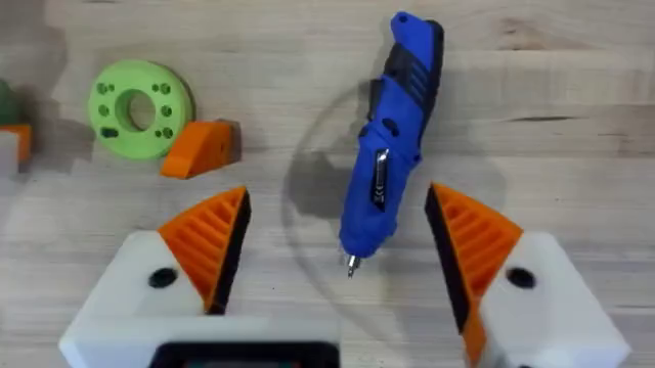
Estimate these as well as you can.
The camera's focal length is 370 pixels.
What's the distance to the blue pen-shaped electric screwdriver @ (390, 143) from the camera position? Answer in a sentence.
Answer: Along the camera's viewing axis, the blue pen-shaped electric screwdriver @ (390, 143) is 11.8 inches out.
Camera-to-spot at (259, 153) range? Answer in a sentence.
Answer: The depth of the spot at (259, 153) is 13.8 inches.
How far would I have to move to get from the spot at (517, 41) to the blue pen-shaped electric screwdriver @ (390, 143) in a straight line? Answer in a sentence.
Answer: The vector from the spot at (517, 41) to the blue pen-shaped electric screwdriver @ (390, 143) has a length of 5.7 inches.
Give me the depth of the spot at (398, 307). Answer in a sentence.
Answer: The camera sees the spot at (398, 307) at a depth of 14.3 inches.
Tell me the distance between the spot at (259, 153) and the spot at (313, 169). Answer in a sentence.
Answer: Measured point to point, the spot at (259, 153) and the spot at (313, 169) are 2.1 inches apart.
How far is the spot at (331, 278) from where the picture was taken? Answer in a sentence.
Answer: From the lens, the spot at (331, 278) is about 14.3 inches away.
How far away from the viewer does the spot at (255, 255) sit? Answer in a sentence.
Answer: The spot at (255, 255) sits 14.4 inches from the camera.
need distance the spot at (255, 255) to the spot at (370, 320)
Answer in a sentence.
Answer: Measured in 3D, the distance from the spot at (255, 255) to the spot at (370, 320) is 5.1 inches.
